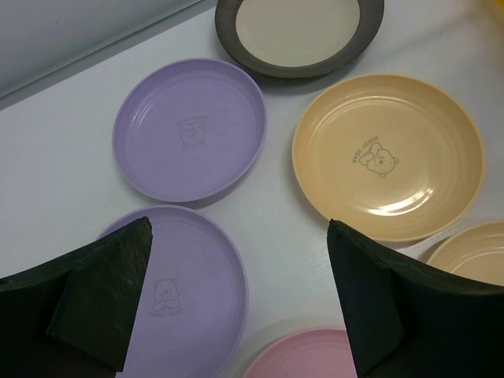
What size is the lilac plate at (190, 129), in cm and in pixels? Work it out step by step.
Physical span ≈ 19.6 cm
Opposite edges: (117, 159), (263, 101)
Apparent span = √((263 - 117)² + (159 - 101)²) = 157 px
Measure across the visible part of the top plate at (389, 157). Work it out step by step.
Physical span ≈ 19.8 cm
Opposite edges: (302, 118), (477, 194)
Apparent span = √((477 - 302)² + (194 - 118)²) = 191 px
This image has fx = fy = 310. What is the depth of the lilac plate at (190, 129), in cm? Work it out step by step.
Depth = focal length · physical span / apparent span = 310 · 19.6 / 157 = 38.7 cm
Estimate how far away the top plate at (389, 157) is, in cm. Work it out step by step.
Depth = focal length · physical span / apparent span = 310 · 19.8 / 191 = 32.1 cm
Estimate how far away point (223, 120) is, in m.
0.396
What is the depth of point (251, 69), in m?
0.395
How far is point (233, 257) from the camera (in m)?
0.342
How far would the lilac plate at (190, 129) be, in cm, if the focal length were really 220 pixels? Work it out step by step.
Depth = focal length · physical span / apparent span = 220 · 19.6 / 157 = 27.5 cm
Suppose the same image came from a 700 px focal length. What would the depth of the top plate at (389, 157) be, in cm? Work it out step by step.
Depth = focal length · physical span / apparent span = 700 · 19.8 / 191 = 72.6 cm
